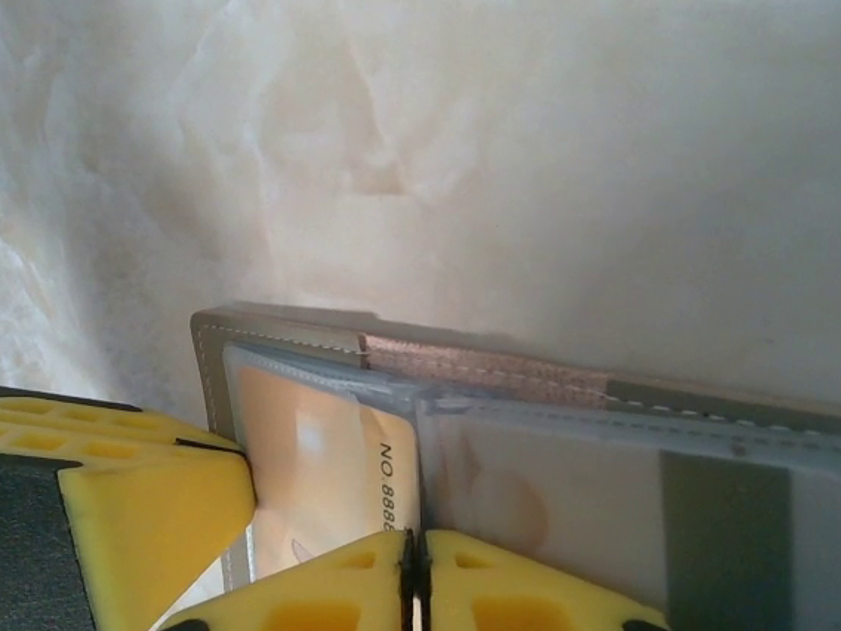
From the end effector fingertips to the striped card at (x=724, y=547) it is 4.6 cm.
